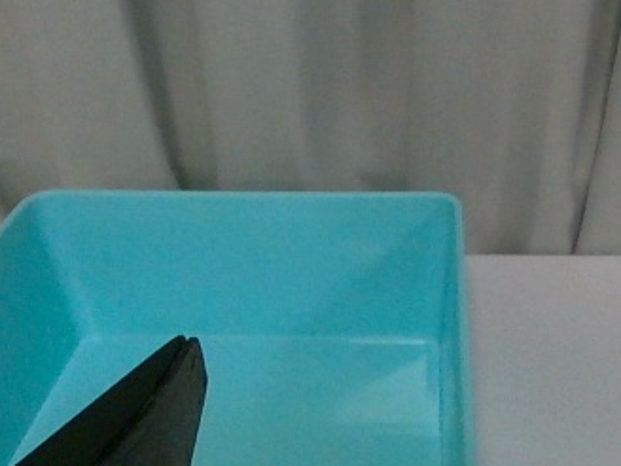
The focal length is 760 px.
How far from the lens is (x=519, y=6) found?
1.380 feet

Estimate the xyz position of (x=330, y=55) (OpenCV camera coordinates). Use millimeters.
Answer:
(13, -108, 459)

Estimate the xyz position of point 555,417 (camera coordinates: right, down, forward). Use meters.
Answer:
(0.137, 0.104, 0.414)

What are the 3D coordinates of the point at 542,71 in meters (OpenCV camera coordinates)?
(0.142, -0.099, 0.444)

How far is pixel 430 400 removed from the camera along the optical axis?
42.7 cm

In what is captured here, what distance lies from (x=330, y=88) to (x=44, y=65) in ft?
0.552

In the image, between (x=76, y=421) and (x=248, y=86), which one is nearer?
(x=76, y=421)

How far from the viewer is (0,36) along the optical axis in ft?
1.578

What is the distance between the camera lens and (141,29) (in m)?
0.458

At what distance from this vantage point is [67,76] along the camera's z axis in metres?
0.469

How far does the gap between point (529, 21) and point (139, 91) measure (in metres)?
0.237

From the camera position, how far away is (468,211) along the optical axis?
519 millimetres

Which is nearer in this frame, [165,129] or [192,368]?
[192,368]

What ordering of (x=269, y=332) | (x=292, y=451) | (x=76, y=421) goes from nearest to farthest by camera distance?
1. (x=76, y=421)
2. (x=292, y=451)
3. (x=269, y=332)

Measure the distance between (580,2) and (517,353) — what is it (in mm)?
214

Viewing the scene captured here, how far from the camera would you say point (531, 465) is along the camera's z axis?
15.37 inches

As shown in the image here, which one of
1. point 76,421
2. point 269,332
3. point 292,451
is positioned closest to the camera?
point 76,421

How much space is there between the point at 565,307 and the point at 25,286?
32.4 centimetres

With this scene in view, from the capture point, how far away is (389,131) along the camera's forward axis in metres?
0.496

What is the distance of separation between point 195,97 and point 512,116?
20.0 cm

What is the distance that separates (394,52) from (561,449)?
0.251m

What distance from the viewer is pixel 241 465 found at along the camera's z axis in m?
0.405

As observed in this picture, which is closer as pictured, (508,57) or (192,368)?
(192,368)
